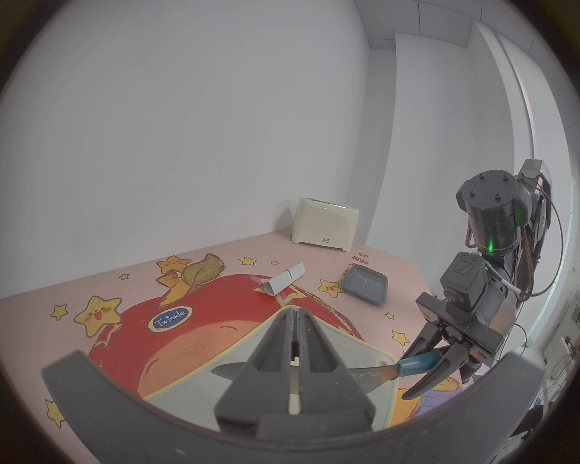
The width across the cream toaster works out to 15.2 cm.
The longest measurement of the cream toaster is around 22.5 cm.
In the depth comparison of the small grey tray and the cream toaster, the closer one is the small grey tray.
